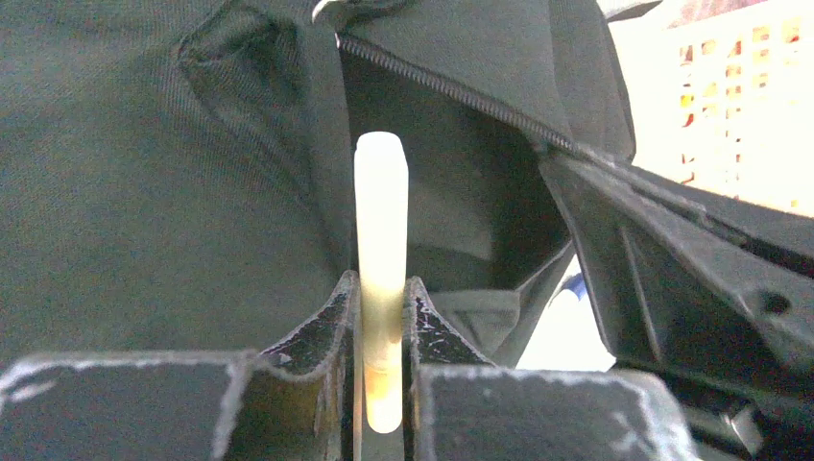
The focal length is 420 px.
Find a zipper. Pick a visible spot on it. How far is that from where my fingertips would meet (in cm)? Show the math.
Where the fingertips would meet: at (388, 281), depth ≈ 14.9 cm
Zipper: at (357, 47), depth ≈ 13.0 cm
Forward = object depth − fingertip depth = 13.0 − 14.9 = -1.9 cm
Right of the fingertips ≈ -0.9 cm
Down from the fingertips ≈ -7.6 cm
Total distance = √(forward² + right² + down²) = √((-1.9)² + (-0.9)² + (-7.6)²) = 7.9 cm
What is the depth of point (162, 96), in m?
0.132
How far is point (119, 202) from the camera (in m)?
0.136
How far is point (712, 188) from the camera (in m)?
0.438
